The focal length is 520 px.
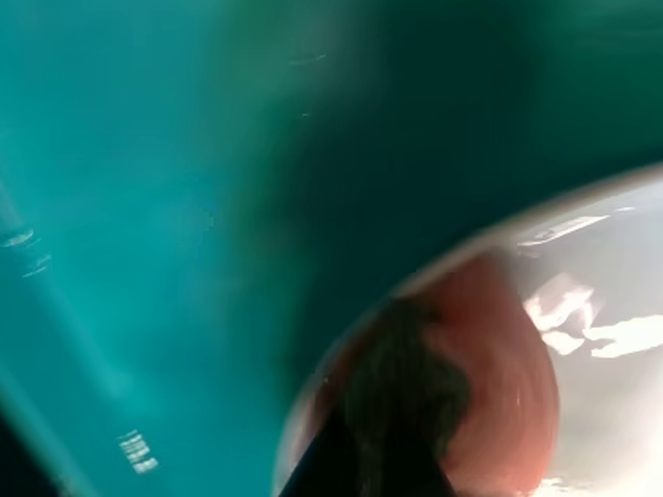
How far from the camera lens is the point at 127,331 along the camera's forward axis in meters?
0.127

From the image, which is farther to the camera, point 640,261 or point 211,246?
point 211,246

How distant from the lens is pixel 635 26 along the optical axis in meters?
0.071

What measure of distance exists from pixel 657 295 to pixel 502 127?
43 mm

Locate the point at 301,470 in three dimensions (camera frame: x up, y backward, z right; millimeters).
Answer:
(-30, -69, -4)

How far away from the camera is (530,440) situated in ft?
0.342

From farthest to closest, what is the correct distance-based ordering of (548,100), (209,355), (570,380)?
(209,355) > (570,380) > (548,100)

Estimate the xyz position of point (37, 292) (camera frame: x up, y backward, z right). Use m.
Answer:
(-0.010, -0.121, -0.067)

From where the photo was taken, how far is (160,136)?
10.1 cm

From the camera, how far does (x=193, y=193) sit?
0.105 meters

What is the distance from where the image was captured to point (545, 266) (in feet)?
0.304

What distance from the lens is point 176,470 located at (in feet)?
0.440

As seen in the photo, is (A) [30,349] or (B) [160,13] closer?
(B) [160,13]

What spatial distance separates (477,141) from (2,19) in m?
0.087

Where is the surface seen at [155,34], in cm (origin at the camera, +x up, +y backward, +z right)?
(3.7, -9.1, -3.0)

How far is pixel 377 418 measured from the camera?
0.275ft

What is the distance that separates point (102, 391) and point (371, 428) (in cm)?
7.9

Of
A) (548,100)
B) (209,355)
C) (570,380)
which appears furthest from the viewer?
(209,355)

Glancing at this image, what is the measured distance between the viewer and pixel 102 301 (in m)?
0.124

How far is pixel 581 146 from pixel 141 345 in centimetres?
10.7

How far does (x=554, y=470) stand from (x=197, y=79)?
112mm

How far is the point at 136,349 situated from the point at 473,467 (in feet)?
0.274

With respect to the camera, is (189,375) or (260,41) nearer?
(260,41)
